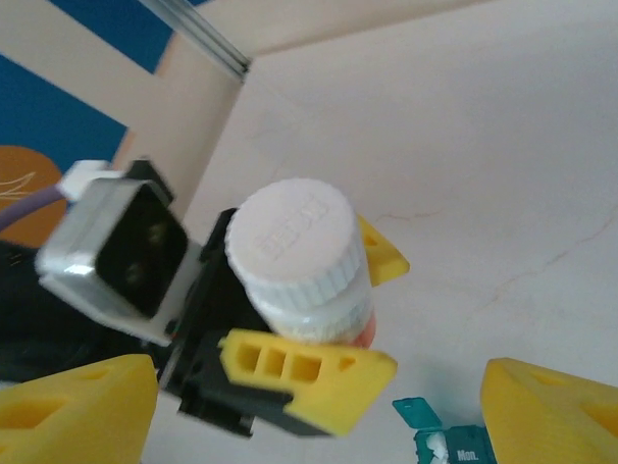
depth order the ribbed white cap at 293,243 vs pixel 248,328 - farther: pixel 248,328
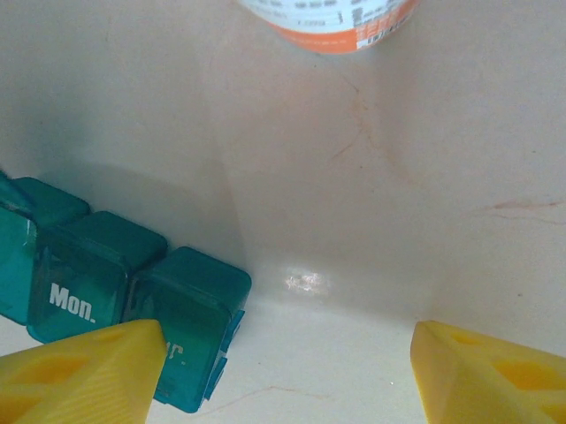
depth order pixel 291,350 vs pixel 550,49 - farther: pixel 291,350
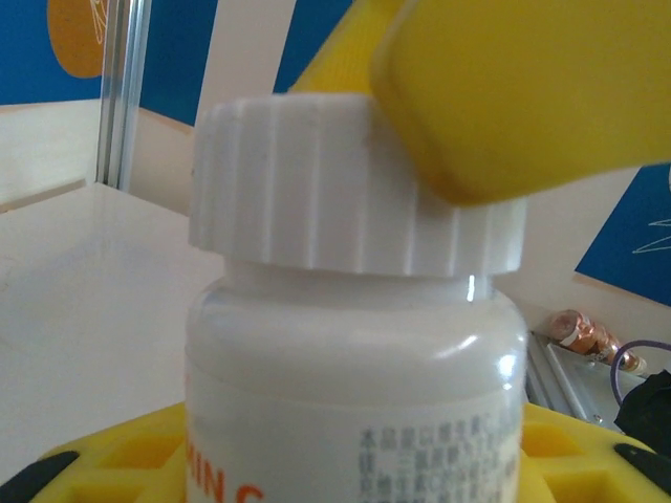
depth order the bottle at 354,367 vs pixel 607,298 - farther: pixel 607,298
